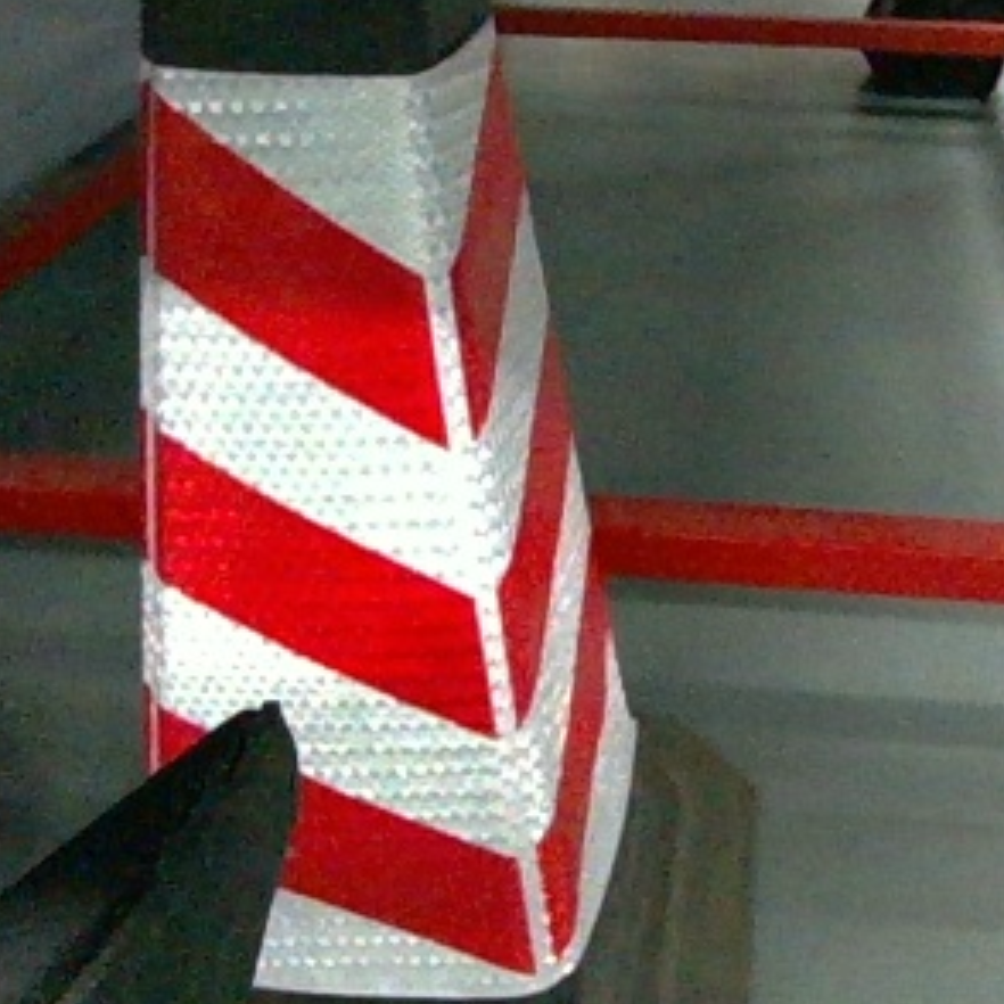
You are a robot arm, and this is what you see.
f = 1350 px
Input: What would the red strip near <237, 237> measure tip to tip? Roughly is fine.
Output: around 121 millimeters
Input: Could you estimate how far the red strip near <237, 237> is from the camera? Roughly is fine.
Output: around 481 millimeters
